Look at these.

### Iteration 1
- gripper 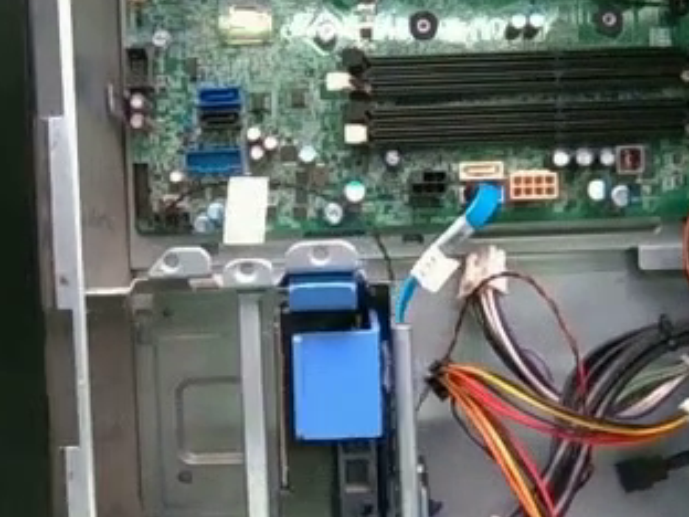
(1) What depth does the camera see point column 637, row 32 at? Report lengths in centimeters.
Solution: 36 centimetres
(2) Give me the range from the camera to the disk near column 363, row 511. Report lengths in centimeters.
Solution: 22 centimetres
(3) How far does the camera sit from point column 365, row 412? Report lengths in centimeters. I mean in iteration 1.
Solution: 21 centimetres

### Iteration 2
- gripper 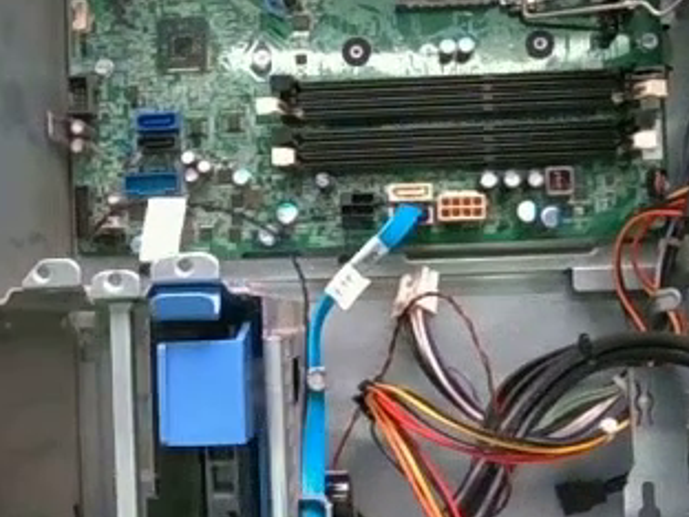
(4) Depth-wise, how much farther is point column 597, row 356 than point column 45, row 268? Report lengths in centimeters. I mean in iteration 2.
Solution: 9 centimetres
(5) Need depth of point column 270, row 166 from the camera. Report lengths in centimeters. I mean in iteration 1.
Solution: 35 centimetres
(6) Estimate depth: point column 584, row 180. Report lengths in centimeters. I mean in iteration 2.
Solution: 36 centimetres
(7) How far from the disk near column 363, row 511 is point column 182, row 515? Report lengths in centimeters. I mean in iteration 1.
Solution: 17 centimetres
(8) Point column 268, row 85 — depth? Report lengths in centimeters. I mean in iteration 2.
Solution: 37 centimetres
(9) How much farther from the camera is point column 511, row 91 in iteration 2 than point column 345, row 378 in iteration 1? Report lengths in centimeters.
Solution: 14 centimetres
